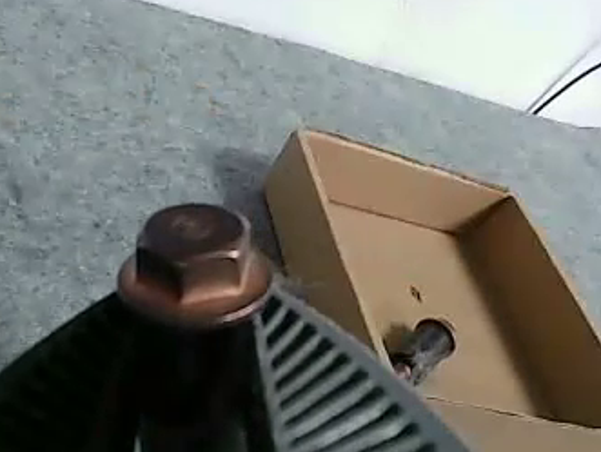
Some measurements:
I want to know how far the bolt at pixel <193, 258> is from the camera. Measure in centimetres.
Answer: 10.7
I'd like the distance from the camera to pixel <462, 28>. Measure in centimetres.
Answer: 64.2
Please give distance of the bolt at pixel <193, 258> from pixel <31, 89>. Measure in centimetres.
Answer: 30.7
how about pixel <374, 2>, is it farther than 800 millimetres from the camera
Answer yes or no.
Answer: no
